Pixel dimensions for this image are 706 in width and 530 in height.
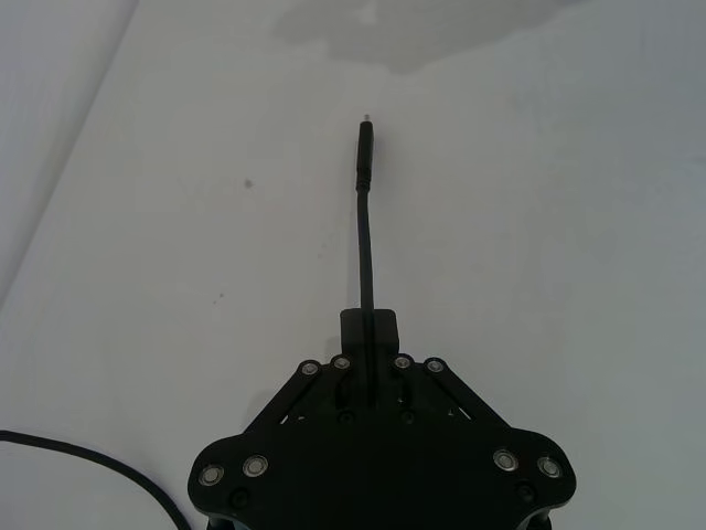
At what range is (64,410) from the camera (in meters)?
0.239

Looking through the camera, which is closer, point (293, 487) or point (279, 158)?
point (293, 487)

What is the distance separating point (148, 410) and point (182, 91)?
197 millimetres

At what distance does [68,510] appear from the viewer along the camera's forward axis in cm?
21.8

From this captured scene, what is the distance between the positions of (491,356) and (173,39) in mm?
291

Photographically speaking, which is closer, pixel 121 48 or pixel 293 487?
pixel 293 487

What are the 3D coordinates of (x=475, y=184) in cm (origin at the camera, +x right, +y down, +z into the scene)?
(5.9, -3.9, 20.8)

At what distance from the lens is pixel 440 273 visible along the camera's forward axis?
20.0 centimetres

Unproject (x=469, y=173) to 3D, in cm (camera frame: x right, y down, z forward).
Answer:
(5.7, -4.5, 21.0)

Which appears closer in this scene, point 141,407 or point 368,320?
point 368,320

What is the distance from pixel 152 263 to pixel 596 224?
0.230 meters

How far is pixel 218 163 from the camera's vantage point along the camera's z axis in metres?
0.255

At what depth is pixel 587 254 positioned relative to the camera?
0.186 m

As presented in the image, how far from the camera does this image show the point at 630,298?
177 mm

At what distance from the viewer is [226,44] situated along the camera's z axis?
280 mm

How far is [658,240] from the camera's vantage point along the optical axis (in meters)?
0.180

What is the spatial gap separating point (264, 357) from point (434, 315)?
0.083 meters
